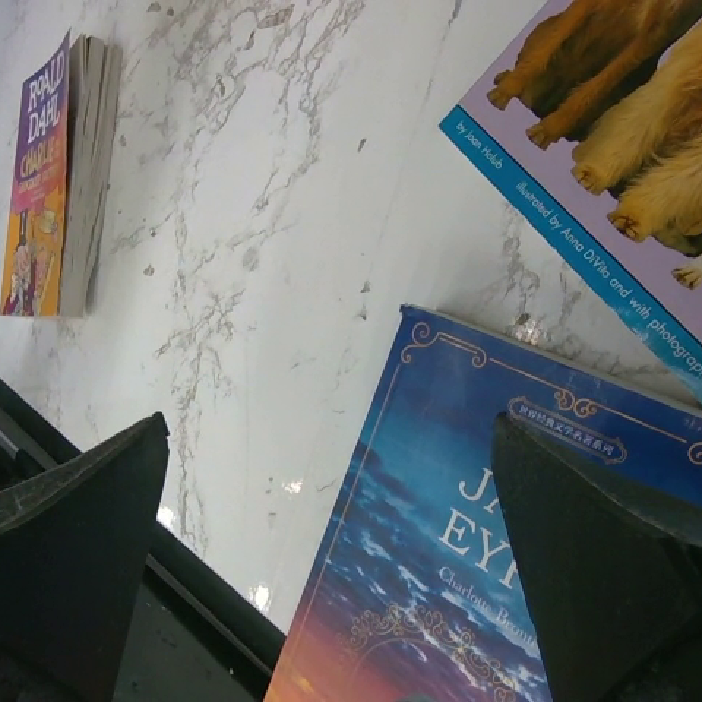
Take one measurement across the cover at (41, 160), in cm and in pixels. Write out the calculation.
True size: about 19.4 cm
Edges: (28, 315), (50, 59)
Apparent size = sqrt((50 - 28)^2 + (315 - 59)^2) = 257 px
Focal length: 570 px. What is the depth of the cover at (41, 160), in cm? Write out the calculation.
Depth = focal length * true size / apparent size = 570 * 19.4 / 257 = 43.0 cm
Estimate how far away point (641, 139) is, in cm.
19.1
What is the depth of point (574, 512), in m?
0.098
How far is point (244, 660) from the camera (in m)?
0.301
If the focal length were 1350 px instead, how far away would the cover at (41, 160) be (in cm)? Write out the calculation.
Depth = focal length * true size / apparent size = 1350 * 19.4 / 257 = 101.9 cm
